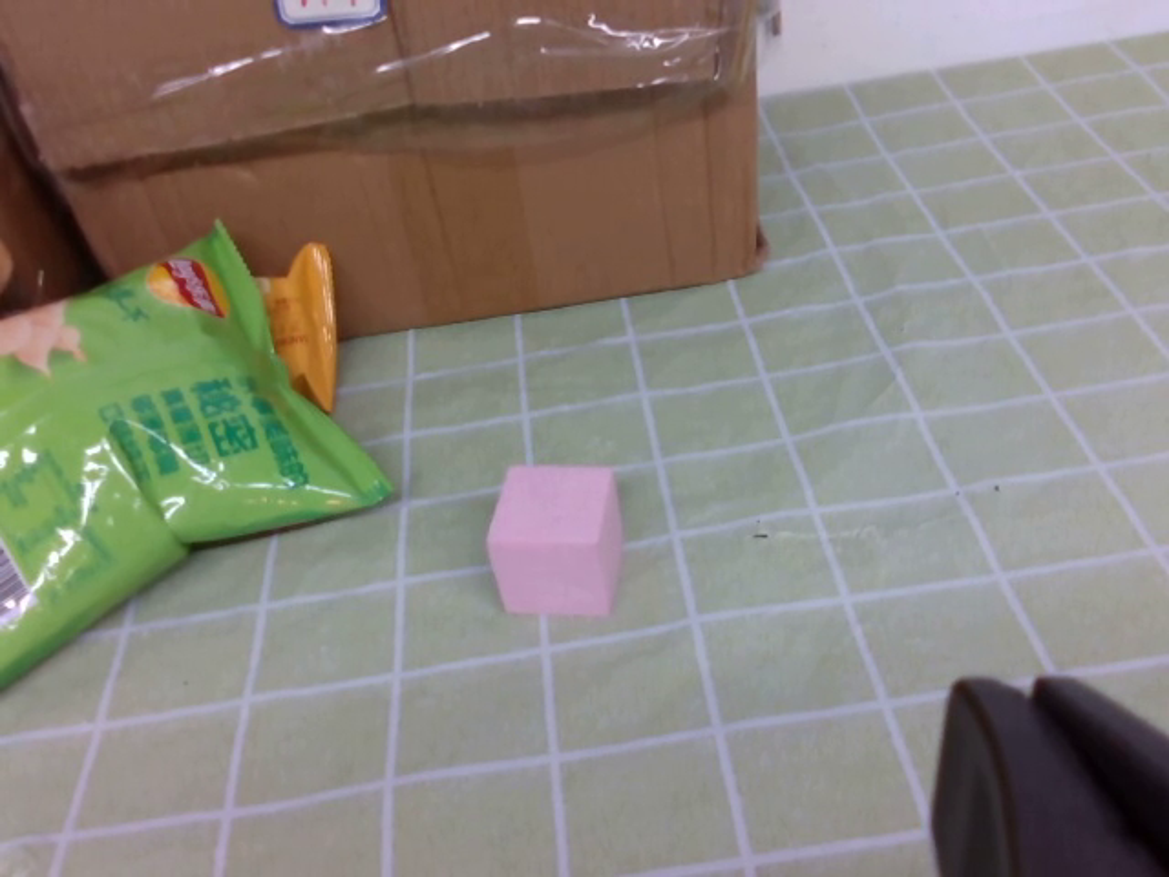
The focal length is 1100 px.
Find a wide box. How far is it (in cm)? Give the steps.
Location: (488, 156)
Edges: (52, 168), (755, 168)
Size in pixels = 755 - 52 = 703 px
Real size ≈ 29.0 cm
Depth = focal length · real size / size in pixels = 1100 · 29.0 / 703 = 45.4 cm
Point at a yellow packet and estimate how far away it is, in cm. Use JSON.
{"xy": [298, 300], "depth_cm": 47.6}
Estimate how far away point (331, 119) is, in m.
0.44
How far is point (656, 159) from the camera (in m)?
0.47
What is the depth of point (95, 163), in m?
0.45
